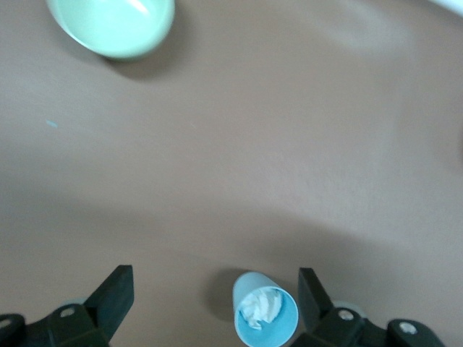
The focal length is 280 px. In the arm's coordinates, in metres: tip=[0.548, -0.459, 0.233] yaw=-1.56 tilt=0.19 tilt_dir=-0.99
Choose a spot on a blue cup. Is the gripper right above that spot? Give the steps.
Blue cup: pixel (275, 332)
Where the gripper would land: (200, 223)
Offset right in the picture ≈ 0.089 m
Offset up in the picture ≈ -0.129 m
Picture right, in the arm's axes = (cos(yaw), sin(yaw)) = (cos(-1.56), sin(-1.56)) = (0.011, -1.000)
Picture up, in the arm's axes = (-sin(yaw), cos(yaw)) = (1.000, 0.011)
Move = offset right × picture right + offset up × picture up = 0.089 × (0.011, -1.000) + (-0.129) × (1.000, 0.011) = (-0.128, -0.090) m
Goal = tip + move = (0.548, -0.459) + (-0.128, -0.090) = (0.420, -0.549) m
Distance to move = √((-0.128)² + (-0.090)²) = 0.156 m
Lined up (within 0.02 m)? 0.156 ≥ 0.02, so no
